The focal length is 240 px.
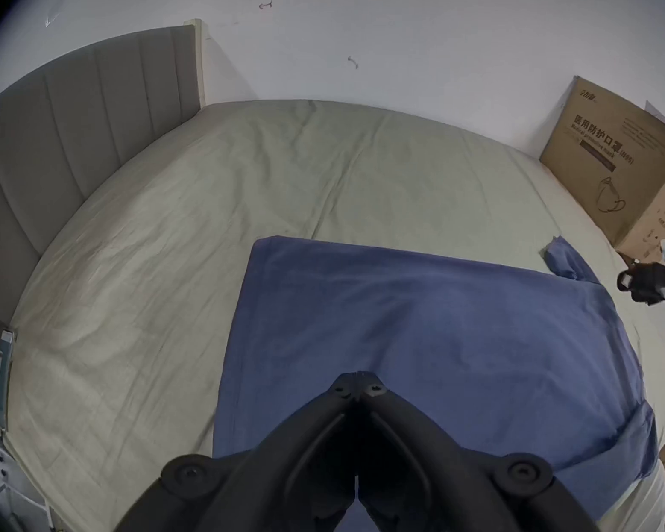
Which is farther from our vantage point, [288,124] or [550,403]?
[288,124]

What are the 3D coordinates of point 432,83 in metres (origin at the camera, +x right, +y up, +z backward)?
(0.352, 0.686, -0.687)

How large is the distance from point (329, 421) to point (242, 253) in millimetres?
231

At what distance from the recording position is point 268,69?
697 millimetres

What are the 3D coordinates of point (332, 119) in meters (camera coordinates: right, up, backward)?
(-0.008, 0.418, -0.613)

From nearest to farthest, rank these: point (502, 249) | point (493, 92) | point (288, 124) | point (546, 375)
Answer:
point (546, 375)
point (502, 249)
point (288, 124)
point (493, 92)

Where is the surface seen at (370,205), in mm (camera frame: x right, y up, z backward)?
(54, 88, -344)

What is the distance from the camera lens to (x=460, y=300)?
0.25 m

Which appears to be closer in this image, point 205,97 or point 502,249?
point 502,249

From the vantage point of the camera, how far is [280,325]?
0.706 feet

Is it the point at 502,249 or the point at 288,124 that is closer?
the point at 502,249

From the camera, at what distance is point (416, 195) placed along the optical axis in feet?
1.24

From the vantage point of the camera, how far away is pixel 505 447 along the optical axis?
0.14m

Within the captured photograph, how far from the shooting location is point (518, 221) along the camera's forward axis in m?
0.38

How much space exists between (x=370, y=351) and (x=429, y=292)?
0.10 m

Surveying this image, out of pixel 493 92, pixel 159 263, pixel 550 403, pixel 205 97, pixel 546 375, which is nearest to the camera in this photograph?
pixel 550 403

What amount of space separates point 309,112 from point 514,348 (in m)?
0.77

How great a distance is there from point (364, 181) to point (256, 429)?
0.37 metres

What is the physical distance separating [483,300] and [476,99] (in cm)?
91.1

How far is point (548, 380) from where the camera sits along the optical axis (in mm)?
179

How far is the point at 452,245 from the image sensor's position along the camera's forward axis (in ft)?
1.00

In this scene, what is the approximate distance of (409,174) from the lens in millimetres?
423

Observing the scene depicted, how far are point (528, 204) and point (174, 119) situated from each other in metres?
1.06
